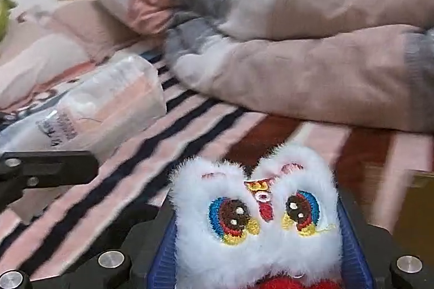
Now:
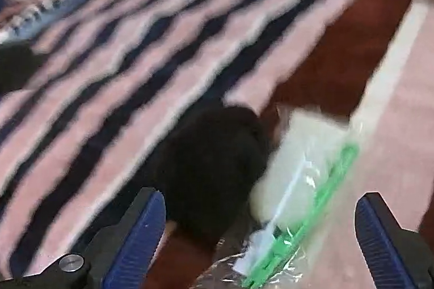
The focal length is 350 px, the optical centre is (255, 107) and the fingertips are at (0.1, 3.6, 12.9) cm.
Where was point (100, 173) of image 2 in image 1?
[64, 247]
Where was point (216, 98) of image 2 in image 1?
[144, 202]
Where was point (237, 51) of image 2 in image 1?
[162, 168]
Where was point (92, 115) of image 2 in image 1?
[59, 208]
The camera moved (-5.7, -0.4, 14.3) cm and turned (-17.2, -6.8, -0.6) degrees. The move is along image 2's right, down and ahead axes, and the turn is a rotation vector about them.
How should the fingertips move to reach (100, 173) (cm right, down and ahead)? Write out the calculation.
Match in image 1: (64, 247)
Lens distortion: too large to triangulate
Depth ≈ 28.0 cm
Right of the camera ≈ -13.4 cm
Down from the camera ≈ 5.7 cm
From the fingertips = (right, down, depth) - fingertips = (-13.4, 5.7, 28.0) - (0.1, 3.6, 12.9) = (-13.5, 2.1, 15.1) cm
If I closed now, would that point be between the fingertips? no
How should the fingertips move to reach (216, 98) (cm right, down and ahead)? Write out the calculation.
Match in image 1: (144, 202)
Lens distortion: too large to triangulate
Depth ≈ 31.8 cm
Right of the camera = (x - centre x) * depth / focal length = (216 - 255) * 31.8 / 350 = -3.5 cm
Down from the camera = (y - centre y) * depth / focal length = (98 - 107) * 31.8 / 350 = -0.8 cm
From the fingertips = (right, down, depth) - fingertips = (-3.5, -0.8, 31.8) - (0.1, 3.6, 12.9) = (-3.6, -4.4, 18.9) cm
If I closed now, would that point be between the fingertips? no
